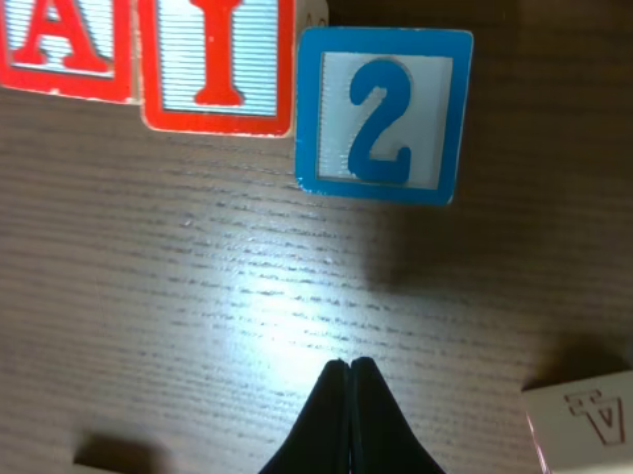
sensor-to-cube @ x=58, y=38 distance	3 inches
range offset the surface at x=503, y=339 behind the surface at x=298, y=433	2 inches
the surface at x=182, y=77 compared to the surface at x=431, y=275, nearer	the surface at x=182, y=77
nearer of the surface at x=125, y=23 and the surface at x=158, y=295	the surface at x=125, y=23
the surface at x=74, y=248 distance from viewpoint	5 inches
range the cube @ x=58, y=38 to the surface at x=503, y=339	5 inches
